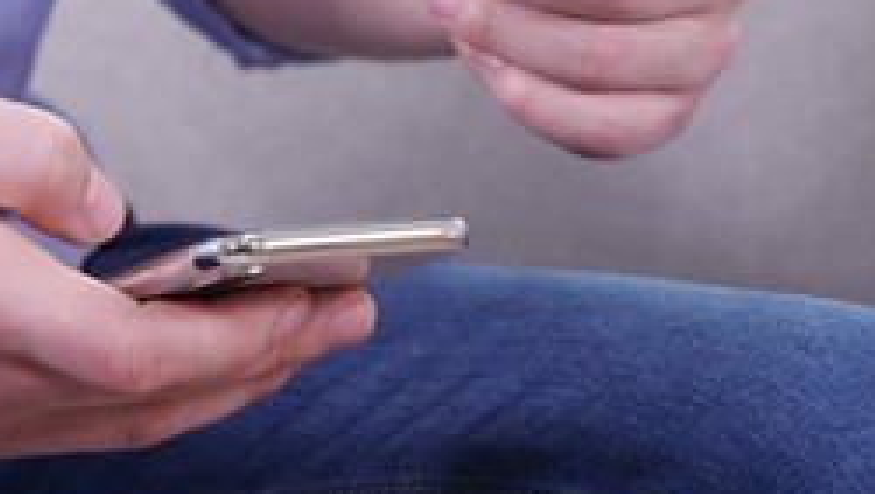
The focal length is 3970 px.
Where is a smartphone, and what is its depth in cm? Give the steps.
Position in the image: (288, 257)
Edges: (110, 282), (467, 232)
Size in the image = √((467 - 110)² + (282 - 232)²) = 360 px
Physical size ≈ 7.4 cm
Depth = focal length × physical size / size in the image = 3970 × 7.4 / 360 = 81.6 cm
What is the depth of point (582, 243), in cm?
131.4
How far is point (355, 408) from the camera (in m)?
0.96
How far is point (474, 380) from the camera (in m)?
0.95
